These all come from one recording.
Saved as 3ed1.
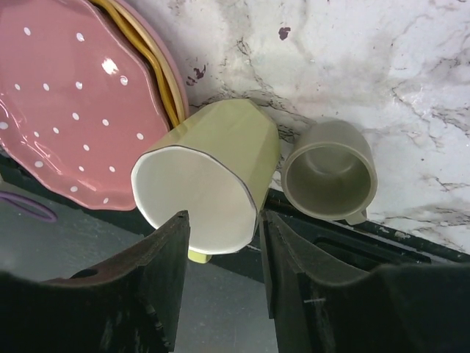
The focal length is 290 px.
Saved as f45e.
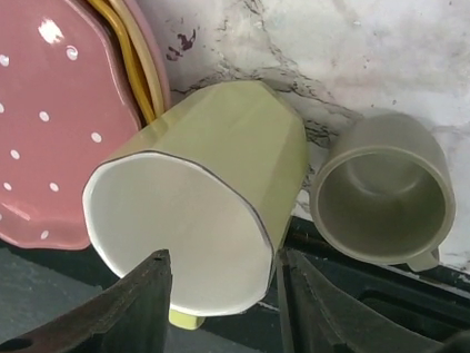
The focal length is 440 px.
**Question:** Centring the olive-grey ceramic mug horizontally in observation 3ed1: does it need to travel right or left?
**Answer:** Left.

